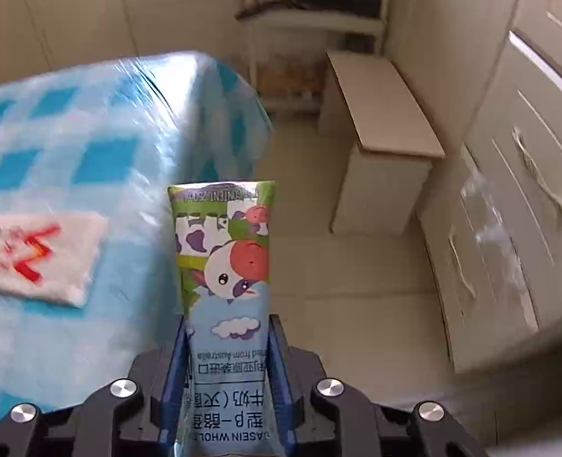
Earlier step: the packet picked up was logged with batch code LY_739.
(1) Pick the nearer of the low beige stool at 385,109 and the white printed packet at 32,256.
Solution: The white printed packet is closer to the camera.
(2) Estimate how far from the lens the point at 152,179 is.
Solution: It's roughly 0.237 m from the lens.
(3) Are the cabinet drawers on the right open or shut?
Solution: The cabinet drawers are shut.
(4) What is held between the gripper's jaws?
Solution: A slim milk packet with a cartoon cow
(5) Estimate the distance that separates the table at 38,142 and the point at 299,296.
Solution: That's roughly 0.529 m.
(6) I'd like the distance from the camera to the table at 38,142.
Solution: Estimated at 0.264 m.
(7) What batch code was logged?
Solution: LY_739
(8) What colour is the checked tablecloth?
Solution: The tablecloth is blue and white.
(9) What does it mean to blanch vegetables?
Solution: Boil briefly, then cool in ice water
